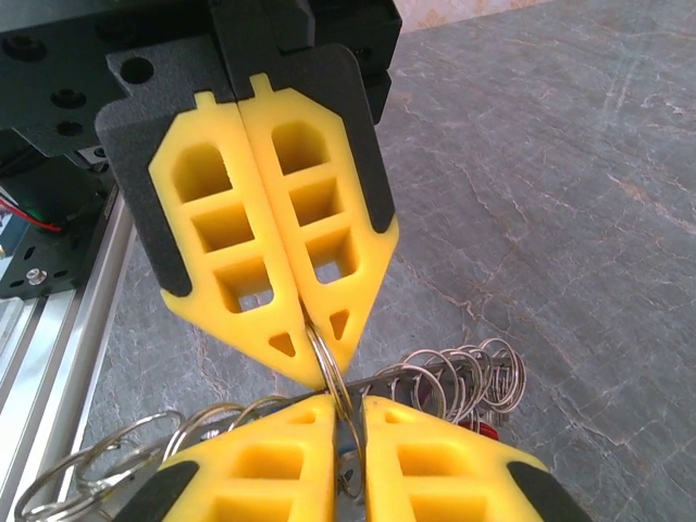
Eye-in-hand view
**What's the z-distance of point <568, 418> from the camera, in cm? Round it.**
I'd say 21 centimetres.

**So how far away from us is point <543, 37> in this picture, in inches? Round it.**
I'd estimate 20 inches.

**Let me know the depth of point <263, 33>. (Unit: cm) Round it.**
Its depth is about 9 centimetres.

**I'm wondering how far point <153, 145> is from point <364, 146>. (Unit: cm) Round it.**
It's about 4 centimetres.

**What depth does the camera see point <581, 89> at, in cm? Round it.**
It's 42 centimetres away.

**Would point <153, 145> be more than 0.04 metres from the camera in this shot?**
yes

